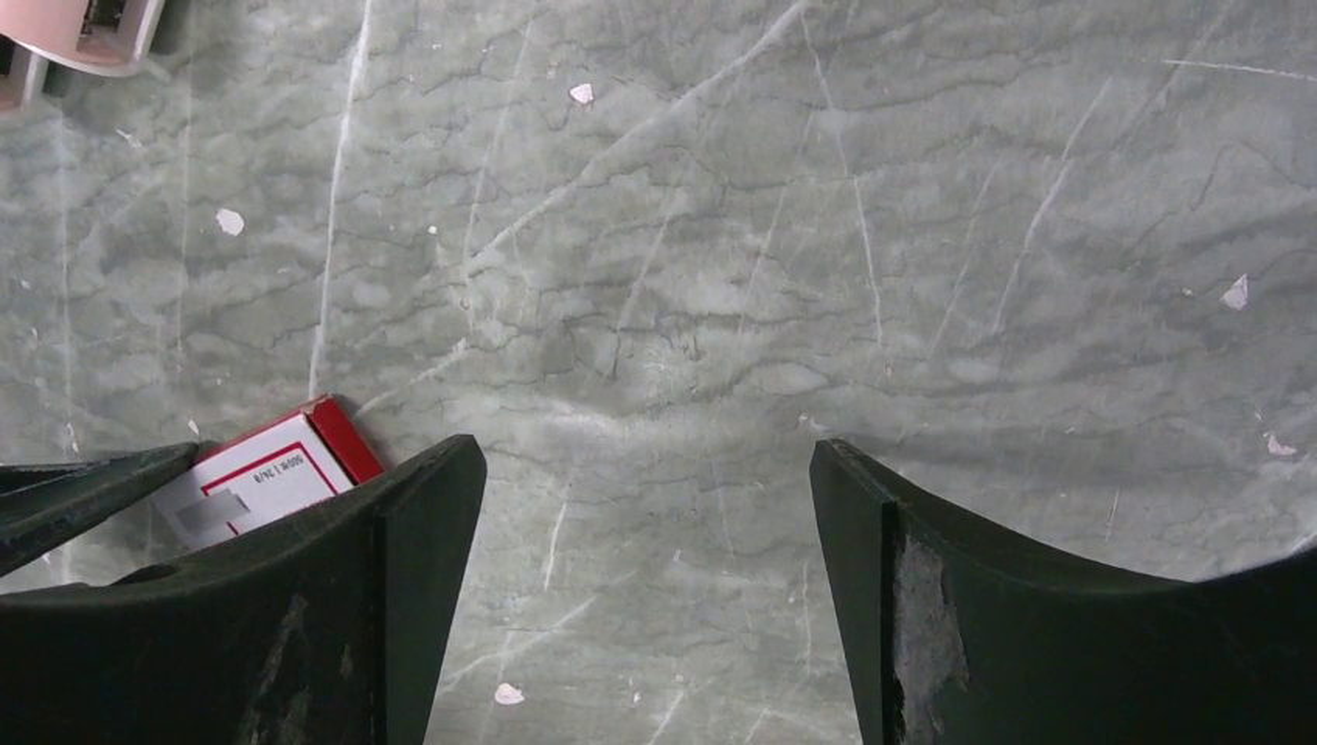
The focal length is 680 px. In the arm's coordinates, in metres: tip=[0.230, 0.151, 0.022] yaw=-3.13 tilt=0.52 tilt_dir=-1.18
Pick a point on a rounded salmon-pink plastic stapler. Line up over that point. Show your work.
Rounded salmon-pink plastic stapler: at (89, 34)
Spot straight below the gripper: (662, 420)
Error right in the image ≈ -0.112 m
Error up in the image ≈ 0.086 m
Image right, in the arm's axes = (cos(yaw), sin(yaw)) = (cos(-3.13), sin(-3.13)) = (-1.000, -0.012)
Image up, in the arm's axes = (-sin(yaw), cos(yaw)) = (0.012, -1.000)
Move = error right × image right + error up × image up = -0.112 × (-1.000, -0.012) + 0.086 × (0.012, -1.000) = (0.113, -0.085) m
New position = tip + move = (0.230, 0.151) + (0.113, -0.085) = (0.343, 0.066) m
Length of the move = √(0.113² + (-0.085)²) = 0.141 m
Lined up before moving (within 0.02 m)? 0.141 ≥ 0.02, so no
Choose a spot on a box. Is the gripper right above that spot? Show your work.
Box: at (303, 458)
Spot straight below the gripper: (662, 420)
Error right in the image ≈ -0.095 m
Error up in the image ≈ -0.015 m
Image right, in the arm's axes = (cos(yaw), sin(yaw)) = (cos(-3.13), sin(-3.13)) = (-1.000, -0.012)
Image up, in the arm's axes = (-sin(yaw), cos(yaw)) = (0.012, -1.000)
Move = error right × image right + error up × image up = -0.095 × (-1.000, -0.012) + (-0.015) × (0.012, -1.000) = (0.095, 0.016) m
New position = tip + move = (0.230, 0.151) + (0.095, 0.016) = (0.325, 0.167) m
Length of the move = √(0.095² + 0.016²) = 0.096 m
Lined up (within 0.02 m)? 0.096 ≥ 0.02, so no
